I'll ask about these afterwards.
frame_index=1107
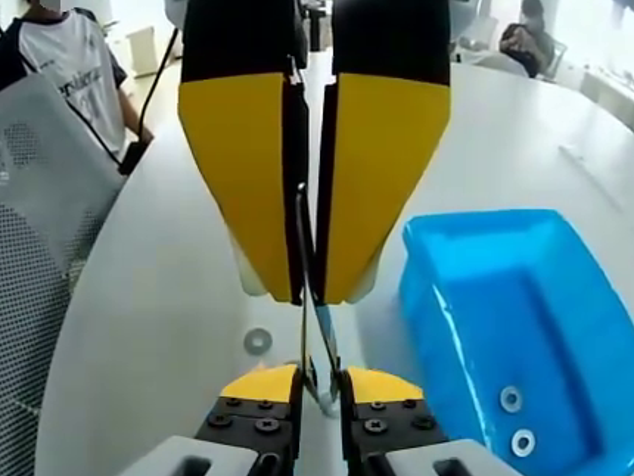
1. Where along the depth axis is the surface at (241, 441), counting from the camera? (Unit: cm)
6.2
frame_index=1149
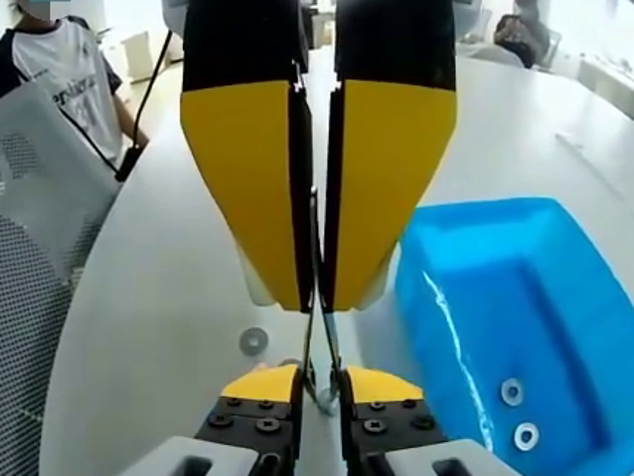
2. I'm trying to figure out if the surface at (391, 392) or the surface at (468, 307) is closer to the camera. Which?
surface at (391, 392)
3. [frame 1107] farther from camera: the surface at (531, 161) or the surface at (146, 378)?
surface at (531, 161)
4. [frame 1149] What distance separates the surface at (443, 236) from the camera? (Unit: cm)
16.2
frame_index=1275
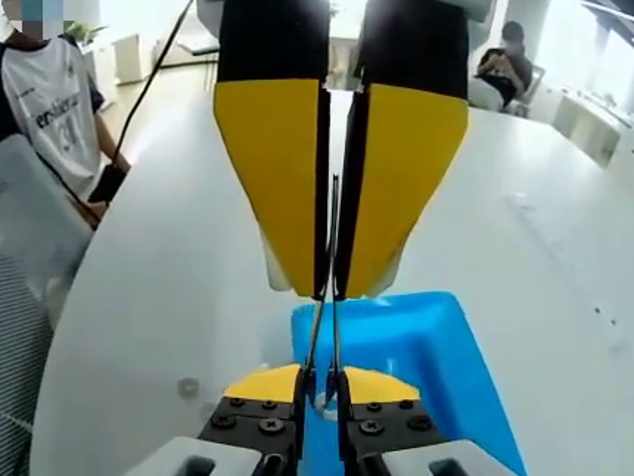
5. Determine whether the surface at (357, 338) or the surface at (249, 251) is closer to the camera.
surface at (357, 338)
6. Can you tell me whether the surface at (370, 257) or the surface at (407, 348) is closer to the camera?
surface at (370, 257)
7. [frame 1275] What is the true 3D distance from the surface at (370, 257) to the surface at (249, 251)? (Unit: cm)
25.2
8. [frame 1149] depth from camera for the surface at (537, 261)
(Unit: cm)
17.6
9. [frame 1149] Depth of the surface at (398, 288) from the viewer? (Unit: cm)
17.2
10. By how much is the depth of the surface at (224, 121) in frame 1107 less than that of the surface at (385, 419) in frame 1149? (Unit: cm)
2.0
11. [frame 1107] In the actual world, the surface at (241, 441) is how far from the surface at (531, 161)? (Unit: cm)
40.6
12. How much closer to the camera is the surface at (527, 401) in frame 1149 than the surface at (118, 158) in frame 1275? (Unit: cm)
66.5
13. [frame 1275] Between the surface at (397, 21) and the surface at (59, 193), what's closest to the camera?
surface at (397, 21)
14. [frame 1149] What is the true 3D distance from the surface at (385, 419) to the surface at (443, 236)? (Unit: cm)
11.5
